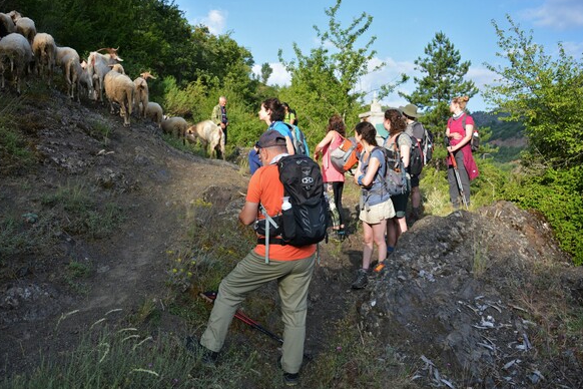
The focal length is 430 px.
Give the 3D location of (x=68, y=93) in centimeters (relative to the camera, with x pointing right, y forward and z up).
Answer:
(-470, 906, 212)

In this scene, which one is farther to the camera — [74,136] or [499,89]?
[499,89]

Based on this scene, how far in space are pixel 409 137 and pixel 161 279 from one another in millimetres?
3938

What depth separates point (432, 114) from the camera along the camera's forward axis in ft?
105

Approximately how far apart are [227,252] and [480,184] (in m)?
13.2

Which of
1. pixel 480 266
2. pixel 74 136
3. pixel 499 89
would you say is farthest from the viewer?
pixel 499 89

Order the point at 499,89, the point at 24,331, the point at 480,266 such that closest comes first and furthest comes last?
the point at 24,331 < the point at 480,266 < the point at 499,89

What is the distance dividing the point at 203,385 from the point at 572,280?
4198mm

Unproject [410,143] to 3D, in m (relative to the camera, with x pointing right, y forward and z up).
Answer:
(1.73, 6.27, 0.74)

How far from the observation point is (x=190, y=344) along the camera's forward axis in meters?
3.68

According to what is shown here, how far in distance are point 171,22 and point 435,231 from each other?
21.3m

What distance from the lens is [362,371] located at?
3903mm

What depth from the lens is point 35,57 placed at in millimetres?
8648

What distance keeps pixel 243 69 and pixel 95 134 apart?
21640mm

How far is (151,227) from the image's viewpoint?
5975 millimetres

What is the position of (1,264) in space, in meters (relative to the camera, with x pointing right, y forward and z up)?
(-2.81, 4.15, -0.67)

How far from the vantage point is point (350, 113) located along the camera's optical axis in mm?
14204

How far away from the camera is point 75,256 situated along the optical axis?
4735 millimetres

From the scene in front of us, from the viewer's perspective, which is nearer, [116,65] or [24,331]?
[24,331]

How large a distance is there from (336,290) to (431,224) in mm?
1693

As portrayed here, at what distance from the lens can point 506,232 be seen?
6496mm

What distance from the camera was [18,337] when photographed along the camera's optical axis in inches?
140

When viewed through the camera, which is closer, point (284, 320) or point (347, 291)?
point (284, 320)
